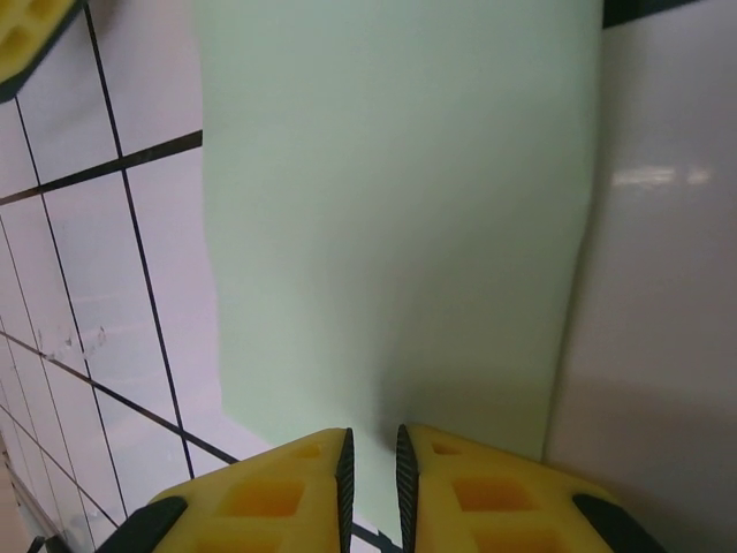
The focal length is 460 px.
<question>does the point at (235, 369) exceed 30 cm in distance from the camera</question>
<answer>No</answer>
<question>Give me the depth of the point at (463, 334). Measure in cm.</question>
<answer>7.9</answer>
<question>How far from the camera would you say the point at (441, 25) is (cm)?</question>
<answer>6.8</answer>
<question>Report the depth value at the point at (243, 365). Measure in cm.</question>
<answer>13.0</answer>
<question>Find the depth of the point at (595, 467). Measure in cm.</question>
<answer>6.9</answer>
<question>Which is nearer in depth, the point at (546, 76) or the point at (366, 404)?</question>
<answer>point at (546, 76)</answer>
